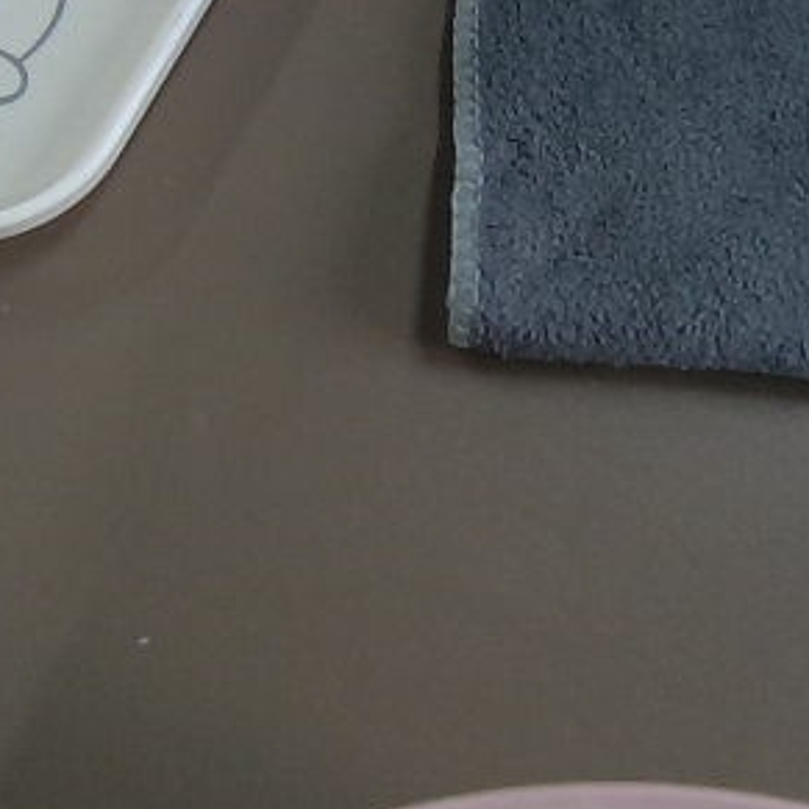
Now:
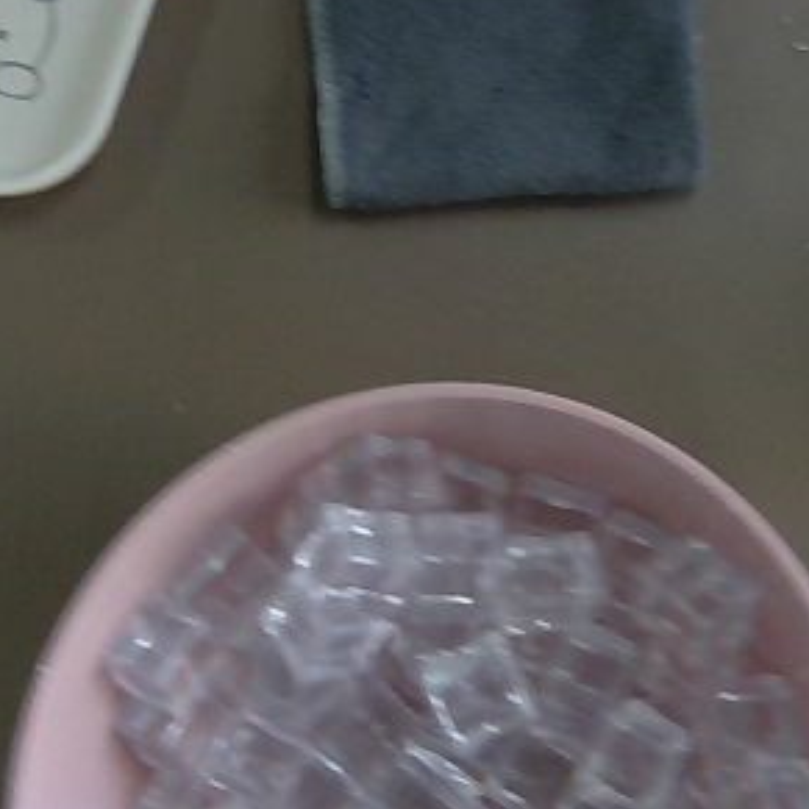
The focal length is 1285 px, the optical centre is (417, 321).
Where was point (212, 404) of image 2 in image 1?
[197, 637]
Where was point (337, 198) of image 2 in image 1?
[463, 329]
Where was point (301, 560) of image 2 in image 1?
out of view
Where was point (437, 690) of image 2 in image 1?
out of view
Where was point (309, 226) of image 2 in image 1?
[411, 365]
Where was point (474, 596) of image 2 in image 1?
out of view
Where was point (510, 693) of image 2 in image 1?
out of view
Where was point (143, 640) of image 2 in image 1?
out of view
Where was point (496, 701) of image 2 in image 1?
out of view
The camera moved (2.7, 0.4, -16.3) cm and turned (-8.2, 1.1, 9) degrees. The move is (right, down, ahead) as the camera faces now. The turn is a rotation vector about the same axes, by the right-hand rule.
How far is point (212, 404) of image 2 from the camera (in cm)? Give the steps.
In image 1: (197, 637)
Lens distortion: small
Without the rotation = (197, 637) rotated by (8.2, -1.1, -9) degrees = (214, 480)
Shift in y = 480 - 404 = 76 px
Pixels from centre = 480 - 321 = 159 px
Depth = (focal length * move down - pixels from centre * move ahead) / shift = (1285 * 0.4 - 159 * (-16.3)) / 76 = (514 - (-2591.7)) / 76 = 3105.7 / 76 = 40.9 cm
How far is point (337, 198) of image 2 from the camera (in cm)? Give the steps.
In image 1: (463, 329)
Lens distortion: small
Without the rotation = (463, 329) rotated by (8.2, -1.1, -9) degrees = (425, 139)
Shift in x = 425 - 337 = 88 px
Pixels from centre = 425 - 417 = 8 px
Depth = (focal length * move right - pixels from centre * move ahead) / shift = (1285 * 2.7 - 8 * (-16.3)) / 88 = (3469.5 - (-130.4)) / 88 = 3599.9 / 88 = 40.9 cm
